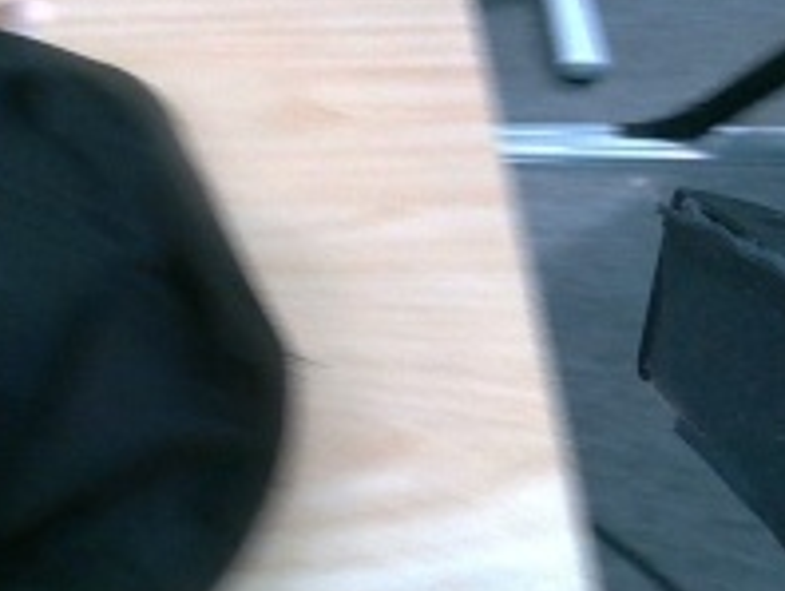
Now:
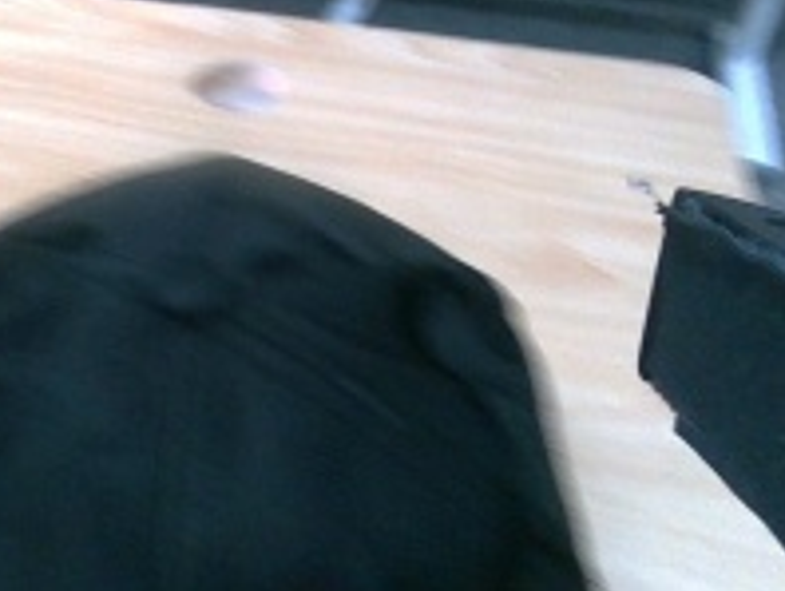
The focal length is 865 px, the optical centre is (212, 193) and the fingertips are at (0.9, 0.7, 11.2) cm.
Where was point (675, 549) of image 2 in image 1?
[386, 320]
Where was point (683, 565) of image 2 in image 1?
[394, 331]
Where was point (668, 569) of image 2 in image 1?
[376, 337]
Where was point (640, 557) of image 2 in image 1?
[348, 333]
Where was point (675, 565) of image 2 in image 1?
[385, 332]
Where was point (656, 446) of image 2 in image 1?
[374, 244]
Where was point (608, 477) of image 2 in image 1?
[328, 276]
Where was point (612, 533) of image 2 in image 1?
[327, 319]
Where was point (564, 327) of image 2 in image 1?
[299, 163]
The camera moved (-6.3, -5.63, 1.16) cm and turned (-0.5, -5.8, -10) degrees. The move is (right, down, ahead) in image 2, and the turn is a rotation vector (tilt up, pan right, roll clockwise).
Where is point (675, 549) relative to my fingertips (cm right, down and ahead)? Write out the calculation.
Match in image 1: (386, 320)
Lens distortion: small
Without the rotation = (386, 320) rotated by (0.5, 5.8, 10) degrees = (454, 352)
Shift in x = 454 - 675 = -221 px
Pixels from centre = 454 - 212 = 242 px
Depth = (focal length * move right - pixels from centre * move ahead) / shift = (865 * (-6.3) - 242 * 1.16) / (-221) = (-5449.5 - 280.72) / (-221) = -5730.22 / (-221) = 25.9 cm
Right of the camera ~ 14.0 cm
Down from the camera ~ 10.8 cm
Offset = (right, down, depth) - fingertips = (14.0, 10.8, 25.9) - (0.9, 0.7, 11.2) = (13.1, 10.1, 14.7) cm
If I closed now, would that point be between the fingertips? no
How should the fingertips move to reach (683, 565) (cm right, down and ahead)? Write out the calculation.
Match in image 1: (394, 331)
Lens distortion: small
Without the rotation = (394, 331) rotated by (0.5, 5.8, 10) degrees = (460, 365)
Shift in x = 460 - 683 = -223 px
Pixels from centre = 460 - 212 = 248 px
Depth = (focal length * move right - pixels from centre * move ahead) / shift = (865 * (-6.3) - 248 * 1.16) / (-223) = (-5449.5 - 287.68) / (-223) = -5737.18 / (-223) = 25.7 cm
Right of the camera ~ 14.2 cm
Down from the camera ~ 11.2 cm
Offset = (right, down, depth) - fingertips = (14.2, 11.2, 25.7) - (0.9, 0.7, 11.2) = (13.3, 10.5, 14.5) cm
If I closed now, would that point be between the fingertips? no
